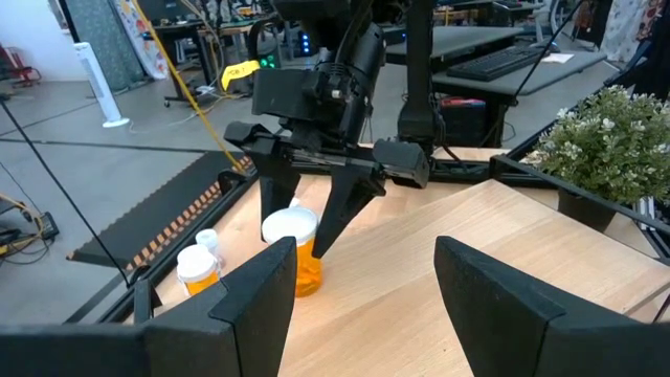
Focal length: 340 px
> is it lined up with the white cap @ x=290, y=223 within 3 centimeters or not
True or false?
false
> I need the approach-axis distance from the fingertips to the shelf board @ x=420, y=273. I need it in cm. A rough figure will do.
16 centimeters
> To aim at the shelf board @ x=420, y=273, where should the TCP go, across and up or down? I need it in cm. A rough figure will do.
right by 6 centimeters, down by 12 centimeters
